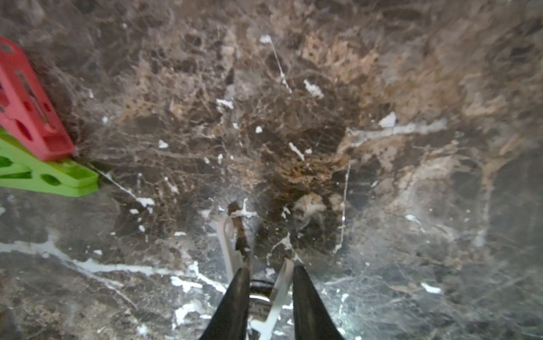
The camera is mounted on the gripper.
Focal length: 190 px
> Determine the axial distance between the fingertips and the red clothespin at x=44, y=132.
Roughly 3.0 cm.
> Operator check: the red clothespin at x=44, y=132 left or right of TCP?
Left for the red clothespin at x=44, y=132.
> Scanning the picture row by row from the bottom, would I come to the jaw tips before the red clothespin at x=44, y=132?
Yes.
